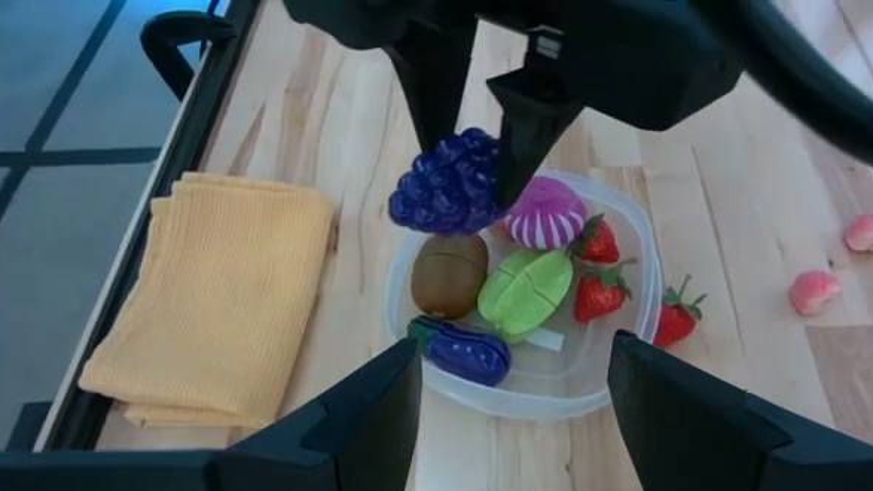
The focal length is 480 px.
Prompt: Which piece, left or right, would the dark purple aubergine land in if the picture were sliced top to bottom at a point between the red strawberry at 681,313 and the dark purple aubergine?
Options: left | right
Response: left

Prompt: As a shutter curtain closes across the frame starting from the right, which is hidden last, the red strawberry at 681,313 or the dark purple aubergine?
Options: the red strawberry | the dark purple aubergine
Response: the dark purple aubergine

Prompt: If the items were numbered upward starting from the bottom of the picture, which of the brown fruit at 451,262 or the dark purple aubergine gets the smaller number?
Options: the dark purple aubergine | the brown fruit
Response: the dark purple aubergine

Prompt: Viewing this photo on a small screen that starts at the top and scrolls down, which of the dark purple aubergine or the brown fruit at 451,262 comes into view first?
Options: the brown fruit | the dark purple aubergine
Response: the brown fruit

